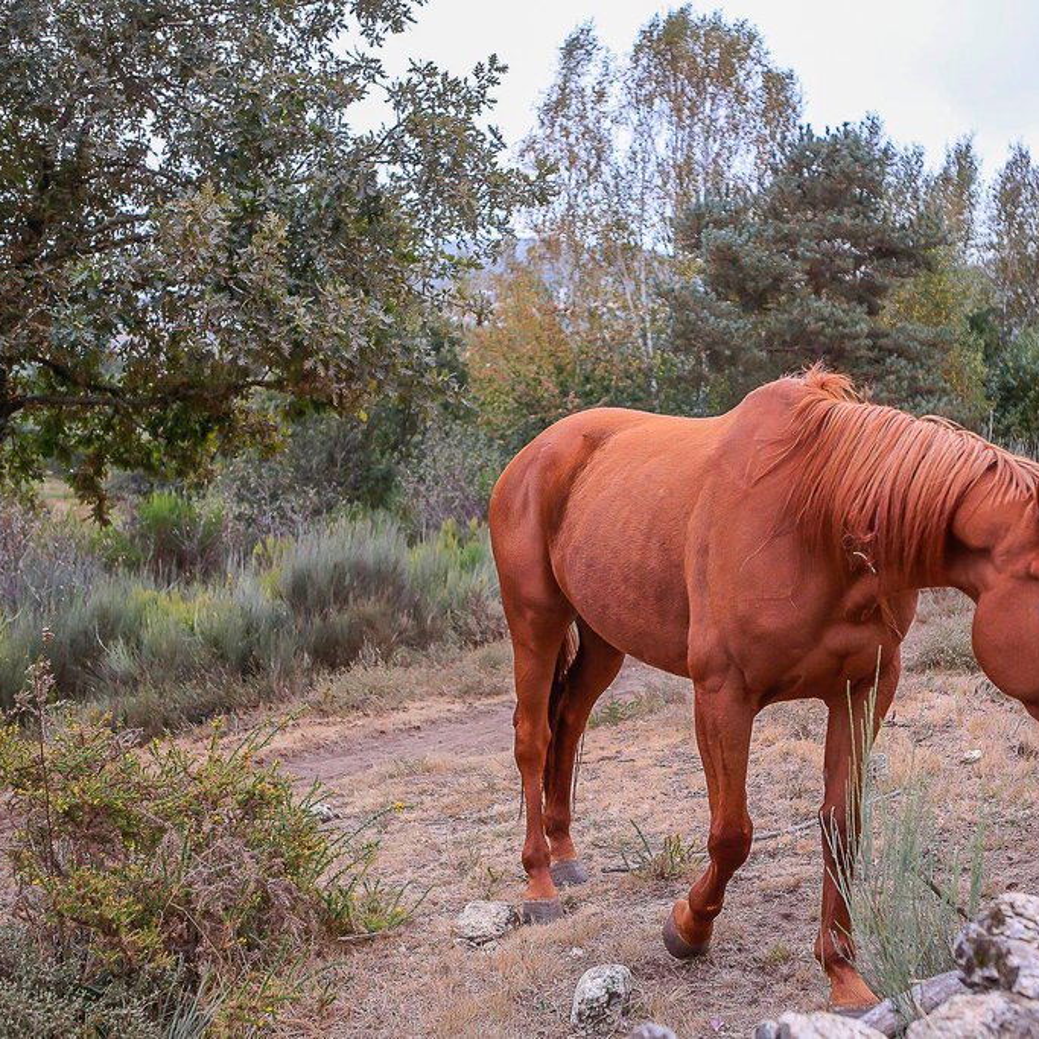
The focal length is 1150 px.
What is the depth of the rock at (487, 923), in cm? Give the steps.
Edge pixels: (455, 923), (520, 923)
Physical size ≈ 26.0 cm
Size in the image = 520 − 455 = 65 px
Depth = focal length × physical size / size in the image = 1150 × 26.0 / 65 = 460.0 cm
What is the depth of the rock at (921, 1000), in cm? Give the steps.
Edge pixels: (876, 1030), (958, 971)
Physical size ≈ 23.6 cm
Size in the image = √((958 − 876)² + (1030 − 971)²) = 101 px
Depth = focal length × physical size / size in the image = 1150 × 23.6 / 101 = 268.7 cm
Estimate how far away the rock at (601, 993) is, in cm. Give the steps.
Edge pixels: (598, 965), (598, 1029)
Physical size ≈ 19.8 cm
Size in the image = 1029 − 965 = 64 px
Depth = focal length × physical size / size in the image = 1150 × 19.8 / 64 = 355.8 cm
